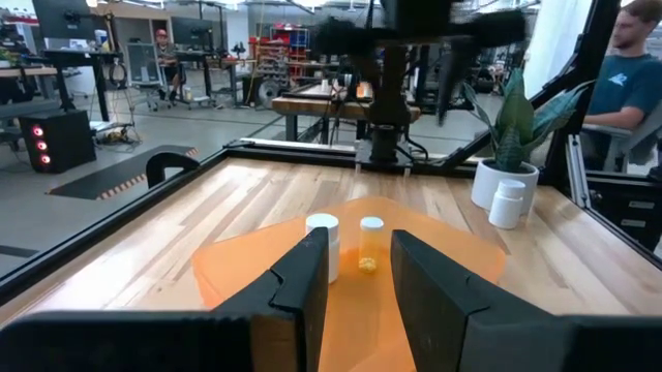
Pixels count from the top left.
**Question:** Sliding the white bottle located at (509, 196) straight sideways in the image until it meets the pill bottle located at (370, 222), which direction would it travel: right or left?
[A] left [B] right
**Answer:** A

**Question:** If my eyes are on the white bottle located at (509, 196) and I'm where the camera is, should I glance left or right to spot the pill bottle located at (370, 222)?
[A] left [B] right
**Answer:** A

